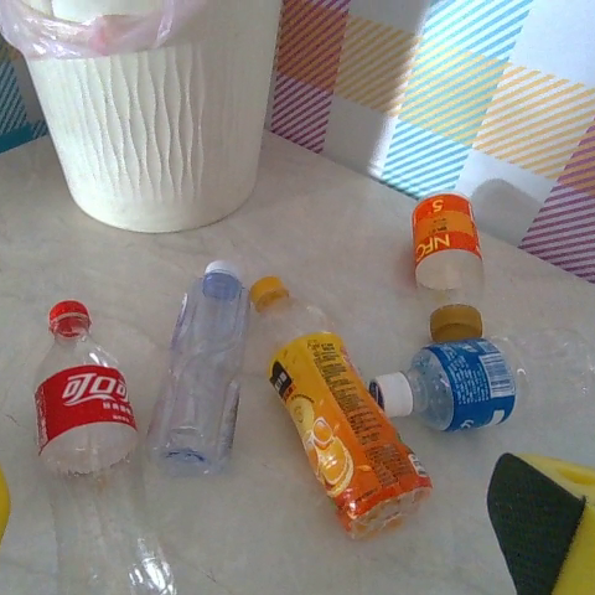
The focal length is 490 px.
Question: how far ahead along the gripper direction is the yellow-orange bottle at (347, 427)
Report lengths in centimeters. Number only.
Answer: 16.8

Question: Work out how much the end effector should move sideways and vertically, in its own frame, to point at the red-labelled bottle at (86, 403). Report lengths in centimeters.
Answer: left by 9.9 / down by 12.1

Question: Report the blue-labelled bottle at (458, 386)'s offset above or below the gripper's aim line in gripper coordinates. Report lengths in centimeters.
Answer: down by 12.5

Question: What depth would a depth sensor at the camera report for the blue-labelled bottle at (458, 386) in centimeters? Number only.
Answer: 32.8

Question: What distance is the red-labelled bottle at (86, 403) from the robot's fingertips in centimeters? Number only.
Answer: 23.5

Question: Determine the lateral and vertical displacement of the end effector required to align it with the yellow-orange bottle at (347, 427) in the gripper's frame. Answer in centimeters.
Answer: right by 6.4 / down by 13.2

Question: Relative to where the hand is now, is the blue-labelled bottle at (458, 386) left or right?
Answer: right

